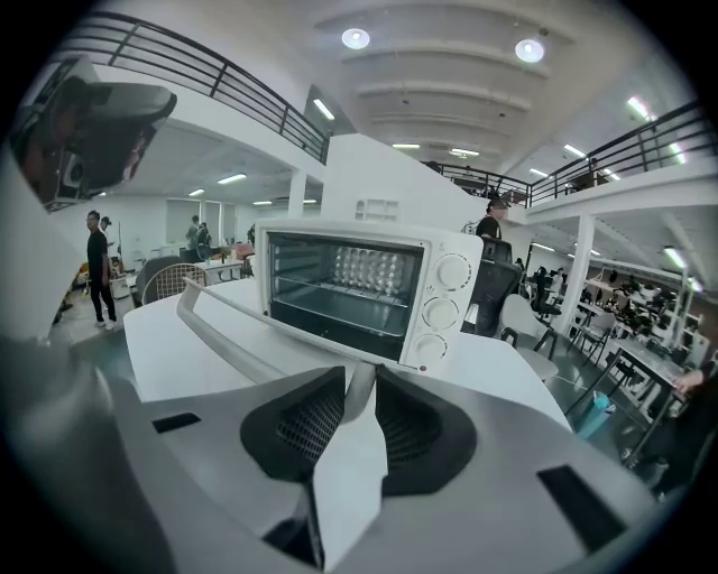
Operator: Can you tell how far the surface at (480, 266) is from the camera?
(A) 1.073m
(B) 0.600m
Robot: (A)
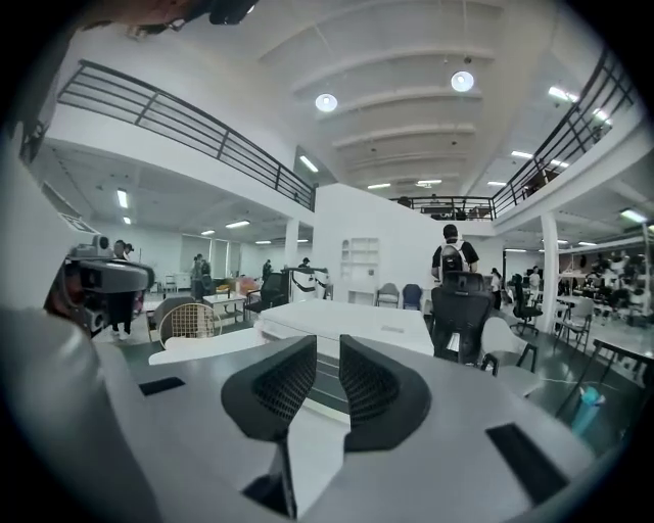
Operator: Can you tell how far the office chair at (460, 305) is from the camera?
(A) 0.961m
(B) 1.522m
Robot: (A)
